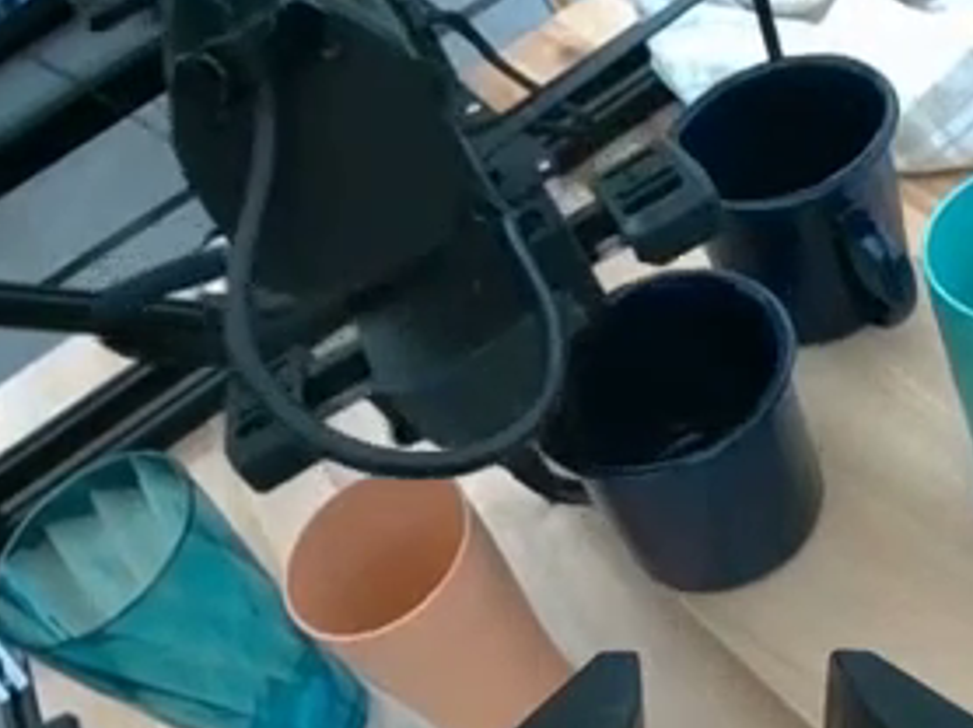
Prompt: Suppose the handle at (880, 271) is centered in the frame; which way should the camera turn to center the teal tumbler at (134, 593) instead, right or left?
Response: left

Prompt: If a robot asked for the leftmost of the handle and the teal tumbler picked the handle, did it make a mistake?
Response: yes

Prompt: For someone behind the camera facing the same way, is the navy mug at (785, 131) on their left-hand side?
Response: no

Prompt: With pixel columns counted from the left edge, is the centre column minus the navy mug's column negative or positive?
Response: negative

